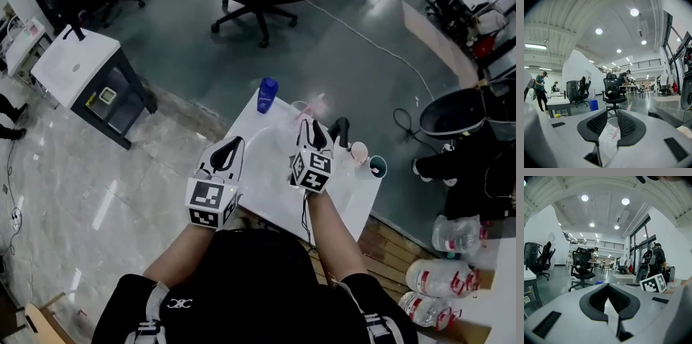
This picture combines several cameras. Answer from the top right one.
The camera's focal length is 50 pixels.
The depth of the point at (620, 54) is 6.448 m.
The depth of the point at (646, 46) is 3.905 m.
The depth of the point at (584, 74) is 3.195 m.
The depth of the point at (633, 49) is 5.089 m.
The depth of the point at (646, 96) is 3.001 m.
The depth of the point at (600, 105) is 1.944 m.
